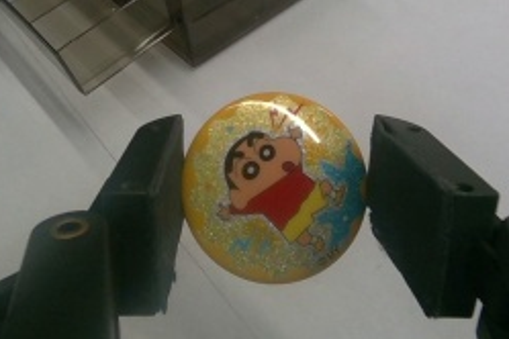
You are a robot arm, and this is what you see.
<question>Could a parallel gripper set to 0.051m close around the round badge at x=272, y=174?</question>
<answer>Yes.</answer>
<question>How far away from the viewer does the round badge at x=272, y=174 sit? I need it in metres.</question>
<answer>0.085m.</answer>
